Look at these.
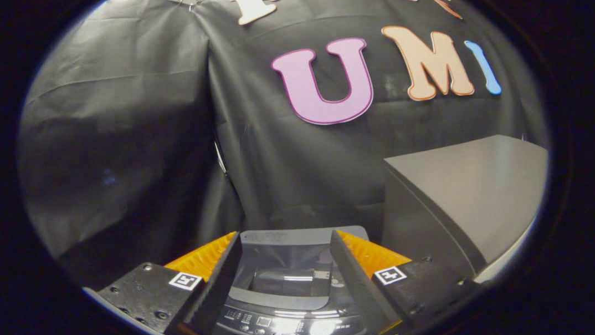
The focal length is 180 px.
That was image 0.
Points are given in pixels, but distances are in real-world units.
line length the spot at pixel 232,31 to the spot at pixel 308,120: 0.26 meters
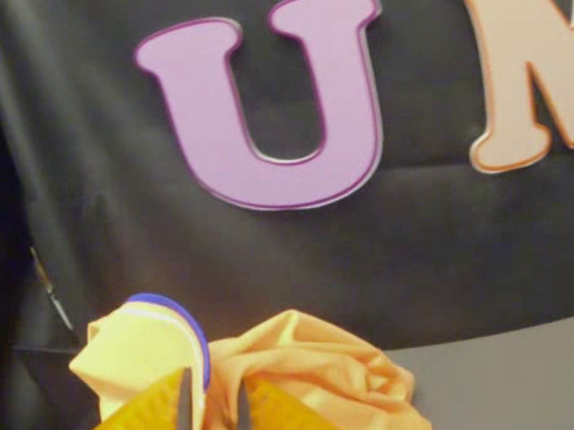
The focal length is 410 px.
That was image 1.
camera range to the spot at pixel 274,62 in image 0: 0.26 meters
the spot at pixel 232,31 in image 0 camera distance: 0.24 meters
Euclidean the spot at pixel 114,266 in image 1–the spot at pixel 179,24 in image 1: 0.42 meters
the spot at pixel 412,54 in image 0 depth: 0.19 meters
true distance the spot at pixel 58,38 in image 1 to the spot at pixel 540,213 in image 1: 0.70 meters
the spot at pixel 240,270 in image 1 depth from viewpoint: 0.59 meters
